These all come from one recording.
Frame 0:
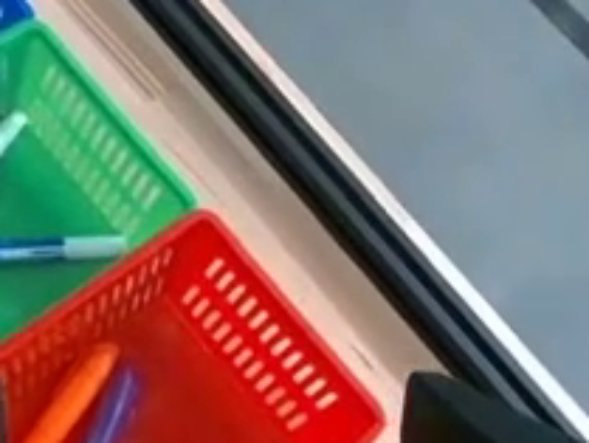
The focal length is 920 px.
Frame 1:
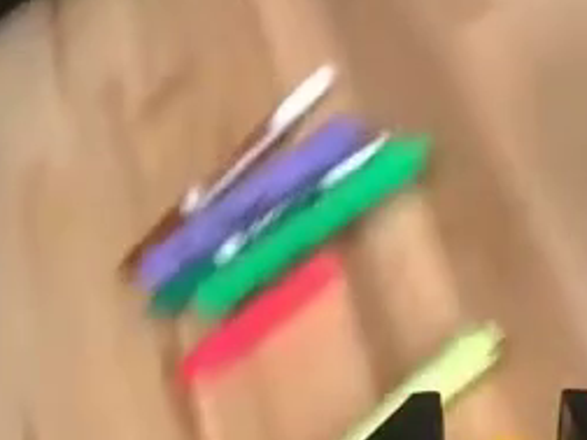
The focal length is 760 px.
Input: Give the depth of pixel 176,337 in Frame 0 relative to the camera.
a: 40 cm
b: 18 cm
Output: a
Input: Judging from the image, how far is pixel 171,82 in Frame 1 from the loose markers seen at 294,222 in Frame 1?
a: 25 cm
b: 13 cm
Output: b
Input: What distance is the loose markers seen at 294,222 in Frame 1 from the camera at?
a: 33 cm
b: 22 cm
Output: a
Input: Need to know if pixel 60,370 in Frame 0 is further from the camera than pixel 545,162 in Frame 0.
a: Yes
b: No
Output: b
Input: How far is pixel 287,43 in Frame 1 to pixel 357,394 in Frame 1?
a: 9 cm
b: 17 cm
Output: b
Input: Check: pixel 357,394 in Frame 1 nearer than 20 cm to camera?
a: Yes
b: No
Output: b
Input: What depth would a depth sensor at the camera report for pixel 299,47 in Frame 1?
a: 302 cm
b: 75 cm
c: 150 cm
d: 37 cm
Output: d
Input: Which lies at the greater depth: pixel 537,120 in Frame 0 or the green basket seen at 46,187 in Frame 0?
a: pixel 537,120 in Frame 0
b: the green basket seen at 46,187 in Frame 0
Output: a
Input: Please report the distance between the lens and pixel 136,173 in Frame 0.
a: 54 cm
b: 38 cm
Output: b
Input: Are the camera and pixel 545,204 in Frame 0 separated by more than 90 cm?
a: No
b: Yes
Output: b
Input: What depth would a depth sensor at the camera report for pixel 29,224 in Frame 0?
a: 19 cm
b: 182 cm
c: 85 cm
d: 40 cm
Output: d
